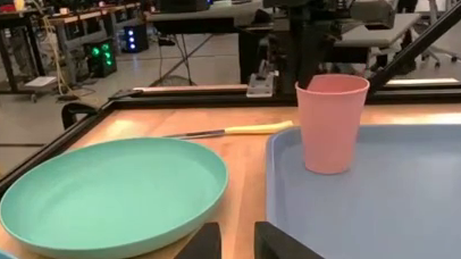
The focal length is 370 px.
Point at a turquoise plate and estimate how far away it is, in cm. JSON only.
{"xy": [118, 195], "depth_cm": 47.4}
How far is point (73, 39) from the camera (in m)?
4.09
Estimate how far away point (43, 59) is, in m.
4.43
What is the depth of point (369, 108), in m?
0.76
